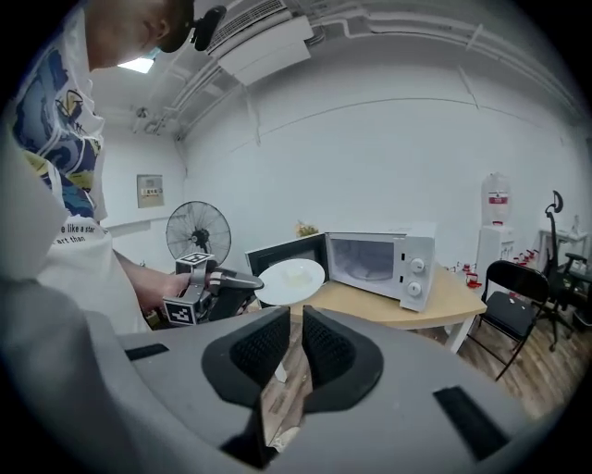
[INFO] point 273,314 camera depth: 9 cm.
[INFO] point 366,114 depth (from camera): 101 cm.
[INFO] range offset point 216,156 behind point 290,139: 42 cm.
